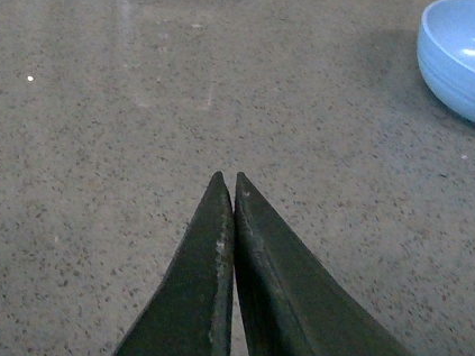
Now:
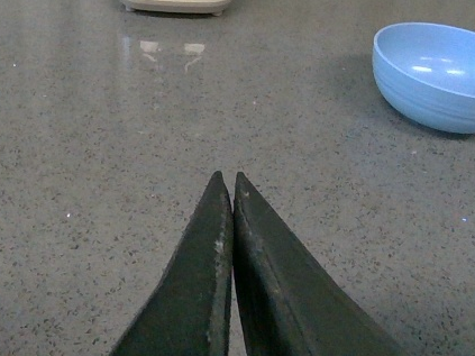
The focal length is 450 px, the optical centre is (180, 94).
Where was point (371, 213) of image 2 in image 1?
[418, 240]
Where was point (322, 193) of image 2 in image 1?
[360, 211]
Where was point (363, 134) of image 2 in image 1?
[403, 132]
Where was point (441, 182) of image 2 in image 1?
out of view
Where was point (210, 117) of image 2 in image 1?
[225, 107]
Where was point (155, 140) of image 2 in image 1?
[160, 138]
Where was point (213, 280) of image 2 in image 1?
on the gripper
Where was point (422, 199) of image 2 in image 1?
out of view
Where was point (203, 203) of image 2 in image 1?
on the gripper
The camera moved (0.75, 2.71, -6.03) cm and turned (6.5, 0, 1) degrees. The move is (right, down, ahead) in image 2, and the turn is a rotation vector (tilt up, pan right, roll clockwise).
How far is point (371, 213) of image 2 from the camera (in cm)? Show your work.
Match in image 1: (418, 240)
Lens distortion: small
With the camera's turn undone = (418, 240) rotated by (-6.5, 0, -1) degrees = (432, 294)
Parallax in y = 294 - 213 = 81 px
Pixels from centre = 294 - 94 = 200 px
Depth = (focal length * move down - pixels from centre * move ahead) / parallax = (450 * 2.71 - 200 * (-6.03)) / 81 = (1219.5 - (-1206)) / 81 = 2425.5 / 81 = 29.9 cm
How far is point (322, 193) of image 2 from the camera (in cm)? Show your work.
Match in image 1: (360, 211)
Lens distortion: small
With the camera's turn undone = (360, 211) rotated by (-6.5, 0, -1) degrees = (369, 264)
Parallax in y = 264 - 193 = 71 px
Pixels from centre = 264 - 94 = 170 px
Depth = (focal length * move down - pixels from centre * move ahead) / parallax = (450 * 2.71 - 170 * (-6.03)) / 71 = (1219.5 - (-1025.1)) / 71 = 2244.6 / 71 = 31.6 cm
